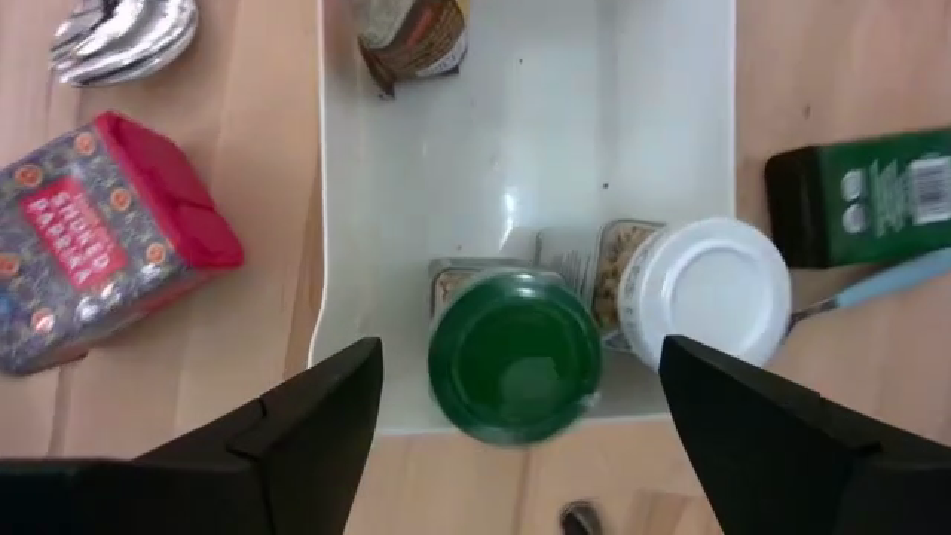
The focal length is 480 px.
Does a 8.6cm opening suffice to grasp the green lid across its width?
yep
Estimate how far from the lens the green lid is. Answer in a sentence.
It's 11.7cm away.
